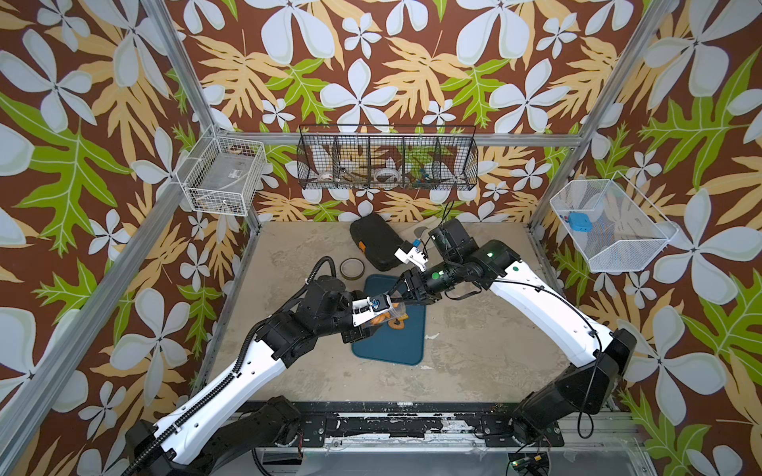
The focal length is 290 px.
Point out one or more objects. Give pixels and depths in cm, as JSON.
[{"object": "blue object in basket", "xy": [577, 221], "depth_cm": 87.7}, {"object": "black base rail", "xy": [314, 424], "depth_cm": 76.4}]
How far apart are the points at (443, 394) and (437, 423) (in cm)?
7.6
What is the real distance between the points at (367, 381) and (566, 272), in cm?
80.8
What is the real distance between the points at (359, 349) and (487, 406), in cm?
39.6
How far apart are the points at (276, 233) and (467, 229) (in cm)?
80.1
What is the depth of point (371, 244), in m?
1.086
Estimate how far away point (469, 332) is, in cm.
93.9
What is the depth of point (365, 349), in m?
0.885
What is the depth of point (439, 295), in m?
0.656
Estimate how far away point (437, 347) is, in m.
0.904
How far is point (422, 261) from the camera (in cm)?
65.9
